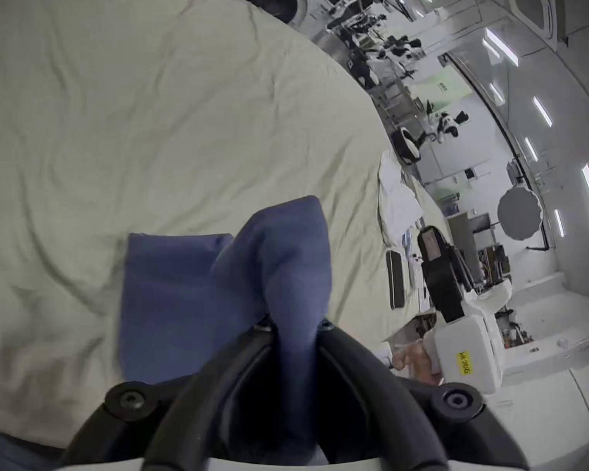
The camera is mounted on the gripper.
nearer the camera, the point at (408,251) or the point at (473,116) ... point at (408,251)
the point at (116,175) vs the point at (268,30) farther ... point at (268,30)
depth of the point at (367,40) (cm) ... 436.1
